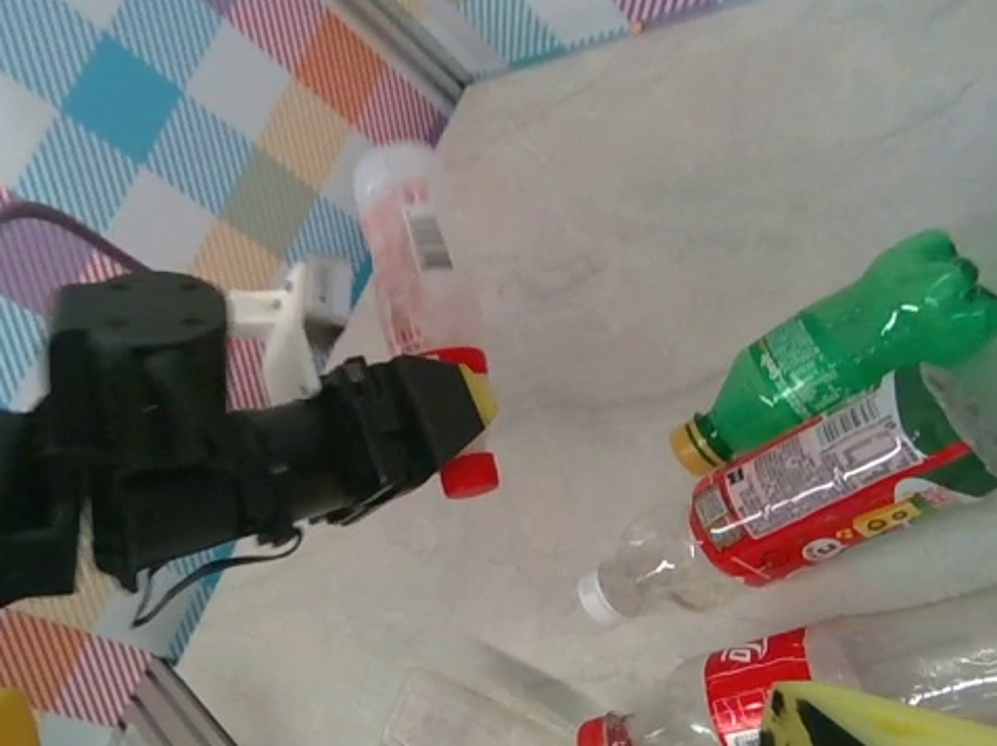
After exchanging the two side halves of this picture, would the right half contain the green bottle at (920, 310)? No
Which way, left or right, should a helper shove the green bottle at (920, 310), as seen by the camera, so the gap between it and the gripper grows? Right
